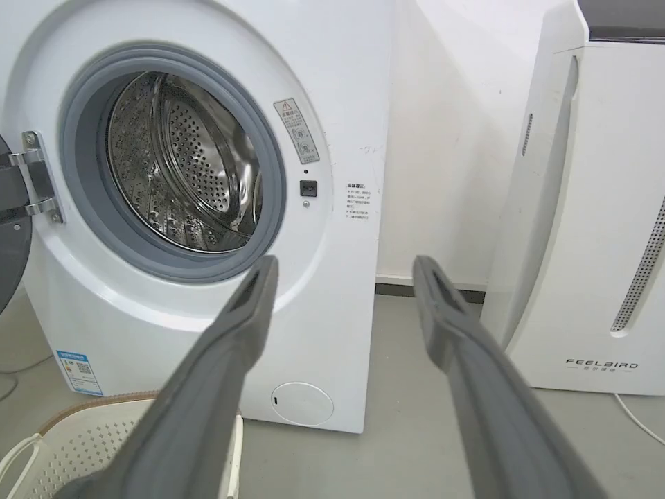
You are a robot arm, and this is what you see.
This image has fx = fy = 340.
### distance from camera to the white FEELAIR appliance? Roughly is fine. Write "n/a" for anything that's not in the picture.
approximately 515 mm

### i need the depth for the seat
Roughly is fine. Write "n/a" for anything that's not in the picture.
n/a

